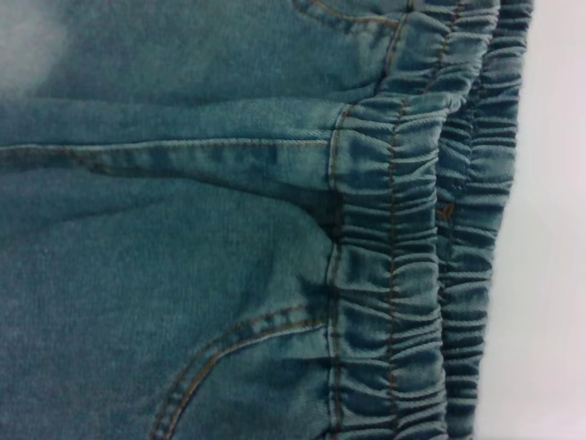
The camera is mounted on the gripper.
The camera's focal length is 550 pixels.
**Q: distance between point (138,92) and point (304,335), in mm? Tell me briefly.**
The distance separating point (138,92) and point (304,335) is roughly 169 mm.

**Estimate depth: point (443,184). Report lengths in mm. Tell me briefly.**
Point (443,184) sits 230 mm from the camera.

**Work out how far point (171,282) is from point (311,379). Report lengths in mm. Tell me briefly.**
A string stretched from point (171,282) to point (311,379) would measure 76 mm.

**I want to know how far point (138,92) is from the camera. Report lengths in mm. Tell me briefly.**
Point (138,92) sits 303 mm from the camera.

